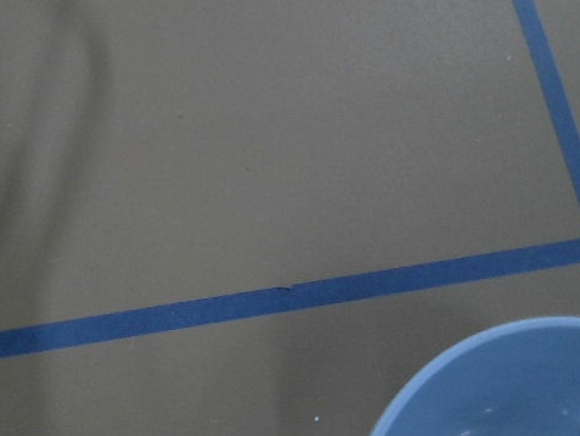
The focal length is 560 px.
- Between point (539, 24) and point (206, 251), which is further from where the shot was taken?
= point (539, 24)
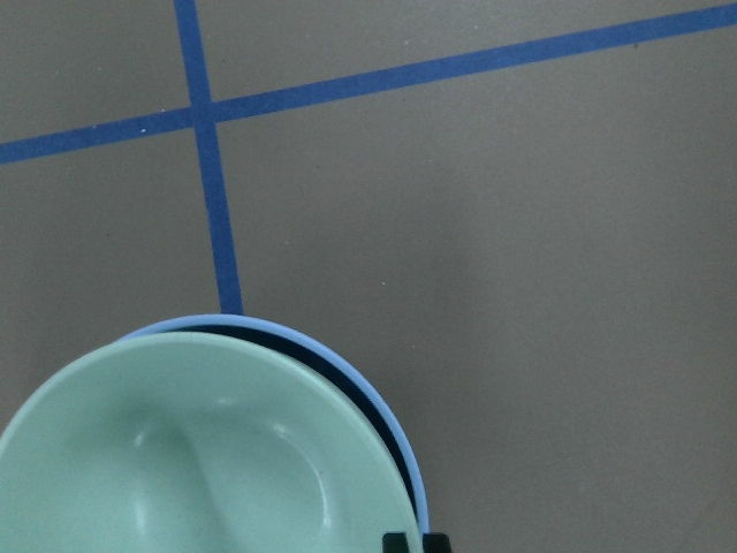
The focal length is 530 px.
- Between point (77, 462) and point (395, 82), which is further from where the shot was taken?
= point (395, 82)
